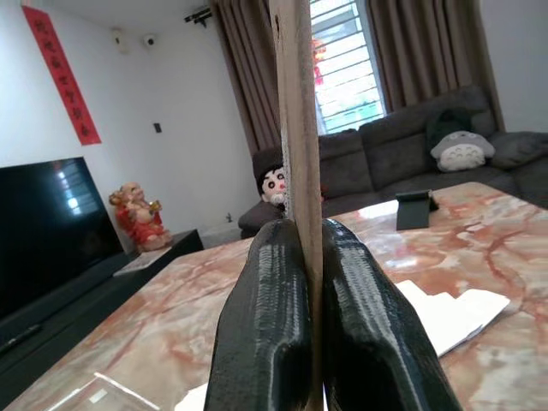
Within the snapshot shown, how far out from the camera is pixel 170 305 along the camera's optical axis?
0.72 m

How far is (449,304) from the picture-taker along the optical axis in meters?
0.39

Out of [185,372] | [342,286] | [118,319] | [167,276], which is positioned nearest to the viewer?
[342,286]

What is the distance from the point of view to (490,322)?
1.170 feet

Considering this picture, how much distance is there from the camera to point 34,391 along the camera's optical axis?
55.7 cm

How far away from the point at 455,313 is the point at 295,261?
37.5cm

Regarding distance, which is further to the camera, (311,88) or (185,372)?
(185,372)

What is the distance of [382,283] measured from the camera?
0.07 metres

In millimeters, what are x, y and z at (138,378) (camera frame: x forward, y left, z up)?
(482, 193, -243)

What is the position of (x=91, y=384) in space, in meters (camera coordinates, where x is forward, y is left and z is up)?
(0.511, 0.274, -0.265)

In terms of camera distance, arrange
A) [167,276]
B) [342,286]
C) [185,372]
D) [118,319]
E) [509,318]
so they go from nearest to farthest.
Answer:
1. [342,286]
2. [509,318]
3. [185,372]
4. [118,319]
5. [167,276]

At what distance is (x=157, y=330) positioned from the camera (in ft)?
2.04

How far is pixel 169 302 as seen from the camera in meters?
0.74

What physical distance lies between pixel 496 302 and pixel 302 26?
16.33 inches

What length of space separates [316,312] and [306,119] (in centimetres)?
3.9

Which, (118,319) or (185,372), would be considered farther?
(118,319)

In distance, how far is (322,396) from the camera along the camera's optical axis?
0.232ft

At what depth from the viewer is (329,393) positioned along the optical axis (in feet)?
0.22

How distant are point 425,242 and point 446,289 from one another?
162 mm

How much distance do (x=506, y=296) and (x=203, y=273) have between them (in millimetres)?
637

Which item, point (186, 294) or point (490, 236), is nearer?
point (490, 236)

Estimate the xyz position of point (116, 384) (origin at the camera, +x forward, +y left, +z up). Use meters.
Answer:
(0.487, 0.226, -0.253)

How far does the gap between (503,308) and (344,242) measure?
0.39m
